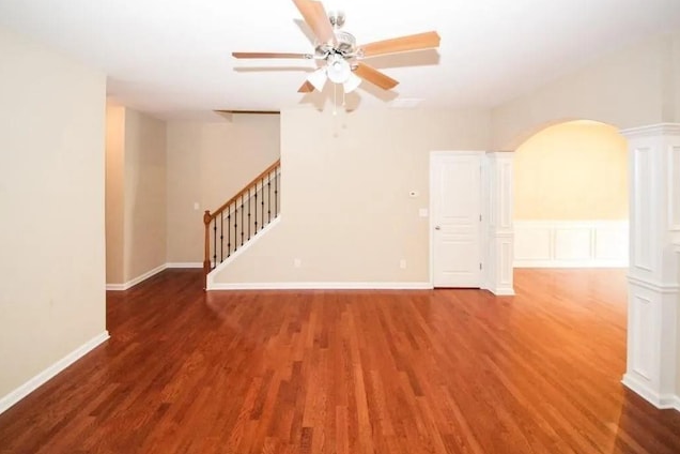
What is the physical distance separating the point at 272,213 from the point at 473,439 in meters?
5.63

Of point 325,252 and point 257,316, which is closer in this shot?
point 257,316

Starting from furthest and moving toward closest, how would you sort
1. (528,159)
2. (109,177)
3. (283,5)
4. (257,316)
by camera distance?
(528,159), (109,177), (257,316), (283,5)

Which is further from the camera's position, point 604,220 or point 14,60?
point 604,220

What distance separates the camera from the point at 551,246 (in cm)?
796

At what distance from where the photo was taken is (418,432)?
2529mm

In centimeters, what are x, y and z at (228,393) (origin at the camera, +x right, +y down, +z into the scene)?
(-83, 123, 302)

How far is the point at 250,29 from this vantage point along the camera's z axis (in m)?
3.00

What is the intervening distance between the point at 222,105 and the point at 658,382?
5.56 metres

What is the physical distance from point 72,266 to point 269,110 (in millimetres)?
3572

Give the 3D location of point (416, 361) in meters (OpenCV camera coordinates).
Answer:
(0.67, 1.18, 3.60)

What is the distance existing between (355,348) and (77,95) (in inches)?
135

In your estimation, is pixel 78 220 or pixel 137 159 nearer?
pixel 78 220

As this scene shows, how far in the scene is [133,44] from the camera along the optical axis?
3.31 metres

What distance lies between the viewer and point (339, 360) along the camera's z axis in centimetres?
361

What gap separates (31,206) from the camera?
3102mm

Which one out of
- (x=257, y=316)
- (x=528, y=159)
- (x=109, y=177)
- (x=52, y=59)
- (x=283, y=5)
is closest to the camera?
(x=283, y=5)

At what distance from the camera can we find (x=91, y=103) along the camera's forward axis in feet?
12.6

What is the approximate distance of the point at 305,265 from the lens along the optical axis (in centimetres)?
626

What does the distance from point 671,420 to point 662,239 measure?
1.20m

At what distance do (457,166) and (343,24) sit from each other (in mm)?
3966

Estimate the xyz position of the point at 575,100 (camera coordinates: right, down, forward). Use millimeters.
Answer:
(2243, -1204, 3884)

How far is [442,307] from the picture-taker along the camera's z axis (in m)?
5.31
